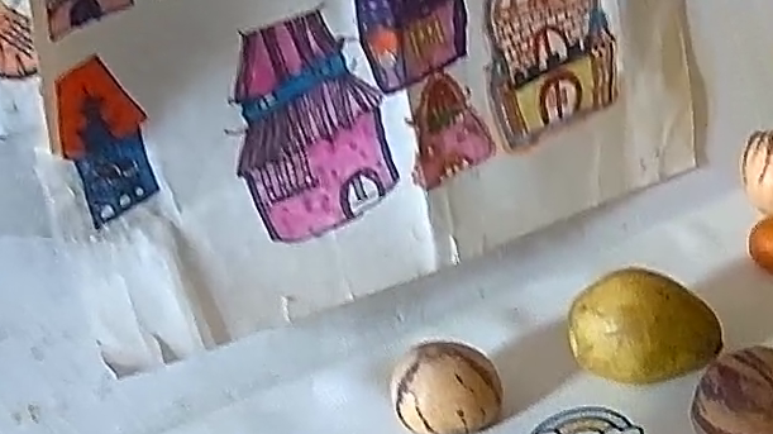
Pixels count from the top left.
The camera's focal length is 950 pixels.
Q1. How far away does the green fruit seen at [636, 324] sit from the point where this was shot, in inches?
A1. 16.7 inches

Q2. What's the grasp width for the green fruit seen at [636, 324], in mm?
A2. 69 millimetres

